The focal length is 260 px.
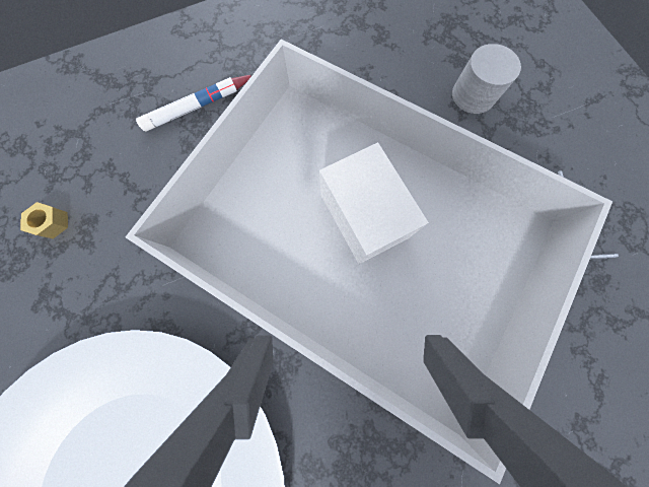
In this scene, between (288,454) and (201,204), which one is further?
(201,204)

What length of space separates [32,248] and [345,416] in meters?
0.298

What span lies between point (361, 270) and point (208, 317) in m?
0.130

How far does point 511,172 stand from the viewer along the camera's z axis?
20.0 cm

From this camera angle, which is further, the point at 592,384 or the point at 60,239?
the point at 60,239

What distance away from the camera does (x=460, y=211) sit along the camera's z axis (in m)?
0.224

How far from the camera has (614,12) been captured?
1.109 meters

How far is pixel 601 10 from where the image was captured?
1112mm

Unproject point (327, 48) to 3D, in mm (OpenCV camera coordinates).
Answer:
(3, -201, 266)

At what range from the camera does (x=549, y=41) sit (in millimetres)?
264

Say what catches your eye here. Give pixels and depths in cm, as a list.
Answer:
- tray (381, 306): 20.7 cm
- block (369, 202): 17.9 cm
- cylinder (486, 78): 21.6 cm
- nut (38, 217): 22.4 cm
- marker (191, 102): 24.2 cm

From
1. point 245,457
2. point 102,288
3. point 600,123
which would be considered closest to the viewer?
point 245,457

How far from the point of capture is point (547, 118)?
245 mm

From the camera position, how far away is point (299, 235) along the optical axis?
0.221 metres

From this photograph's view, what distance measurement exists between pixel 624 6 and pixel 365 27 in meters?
1.702

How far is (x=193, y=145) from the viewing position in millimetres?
244

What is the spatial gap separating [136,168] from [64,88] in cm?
12.4

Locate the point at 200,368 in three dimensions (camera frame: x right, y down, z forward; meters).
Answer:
(-0.089, 0.090, 0.187)
